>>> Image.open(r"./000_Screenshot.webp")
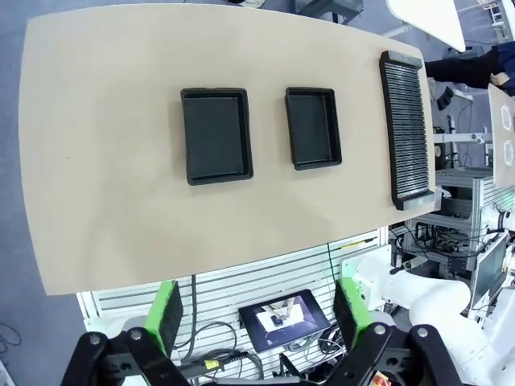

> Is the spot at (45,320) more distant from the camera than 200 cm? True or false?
false
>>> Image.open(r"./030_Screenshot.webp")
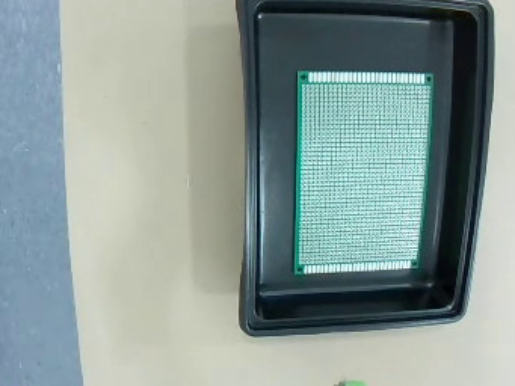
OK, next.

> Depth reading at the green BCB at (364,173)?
approximately 31.1 cm
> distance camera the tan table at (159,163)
approximately 29.8 cm
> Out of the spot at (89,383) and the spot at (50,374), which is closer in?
the spot at (89,383)
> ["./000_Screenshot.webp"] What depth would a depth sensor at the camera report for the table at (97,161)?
approximately 49.9 cm
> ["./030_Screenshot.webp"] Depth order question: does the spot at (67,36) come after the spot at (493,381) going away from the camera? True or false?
false
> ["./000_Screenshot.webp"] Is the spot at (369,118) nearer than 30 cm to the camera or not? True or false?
false
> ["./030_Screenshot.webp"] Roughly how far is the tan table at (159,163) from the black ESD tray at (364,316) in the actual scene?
approximately 14.7 cm
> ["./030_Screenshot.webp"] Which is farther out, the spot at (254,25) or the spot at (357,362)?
the spot at (357,362)
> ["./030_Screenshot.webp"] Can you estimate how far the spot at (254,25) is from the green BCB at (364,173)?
approximately 10.8 cm
